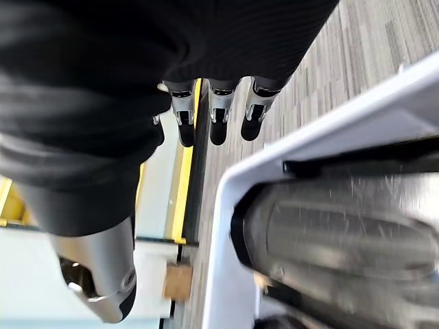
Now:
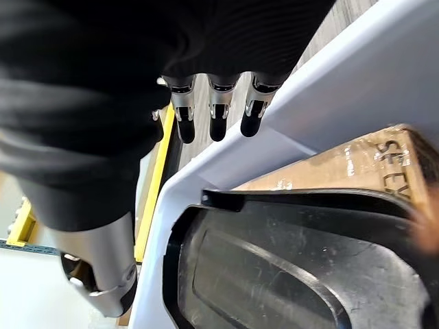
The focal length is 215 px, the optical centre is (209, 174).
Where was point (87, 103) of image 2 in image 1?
on the gripper
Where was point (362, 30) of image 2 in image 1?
out of view
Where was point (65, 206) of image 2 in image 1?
on the gripper
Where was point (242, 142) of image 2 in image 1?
[358, 117]
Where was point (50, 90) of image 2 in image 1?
on the gripper
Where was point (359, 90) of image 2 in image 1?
out of view
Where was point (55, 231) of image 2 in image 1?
on the gripper
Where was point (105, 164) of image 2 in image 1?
on the gripper
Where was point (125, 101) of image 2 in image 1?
on the gripper
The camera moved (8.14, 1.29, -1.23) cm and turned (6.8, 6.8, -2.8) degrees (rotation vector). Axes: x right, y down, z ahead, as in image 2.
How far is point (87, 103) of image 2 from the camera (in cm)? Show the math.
Same point in image 1: it moves with the camera, so can't triangulate
Depth ≈ 4.7 cm
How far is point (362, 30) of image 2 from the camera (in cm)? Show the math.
Same point in image 1: out of view, so can't triangulate
Depth ≈ 13.7 cm
